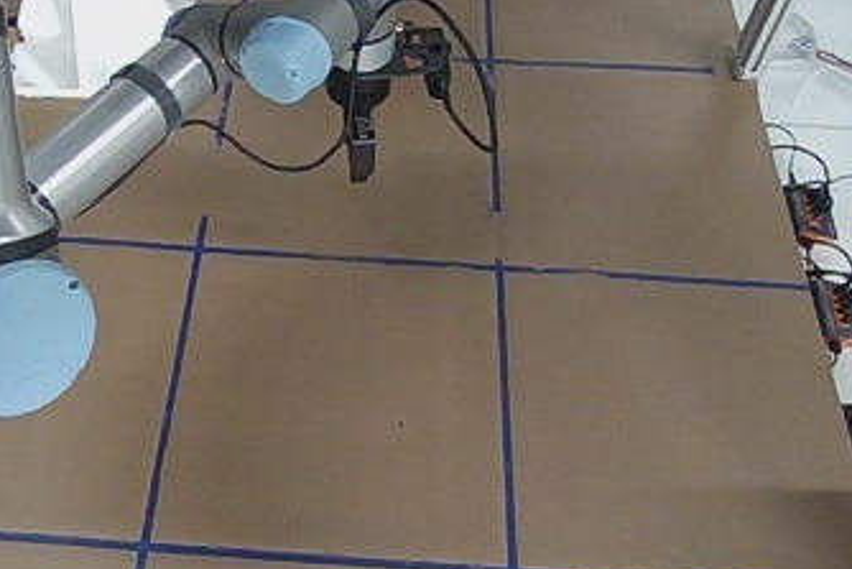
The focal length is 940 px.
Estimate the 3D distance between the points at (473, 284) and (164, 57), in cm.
51.7
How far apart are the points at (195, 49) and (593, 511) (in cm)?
65.4
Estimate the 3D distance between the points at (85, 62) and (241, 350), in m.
0.53
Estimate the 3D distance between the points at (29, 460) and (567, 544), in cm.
61.2
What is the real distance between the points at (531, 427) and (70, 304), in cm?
62.2
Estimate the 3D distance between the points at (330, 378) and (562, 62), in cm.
67.0
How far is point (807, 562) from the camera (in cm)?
101.4
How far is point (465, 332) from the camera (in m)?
1.18
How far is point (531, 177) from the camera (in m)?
1.33
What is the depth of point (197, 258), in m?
1.25
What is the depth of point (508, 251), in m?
1.26
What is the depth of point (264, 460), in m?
1.08
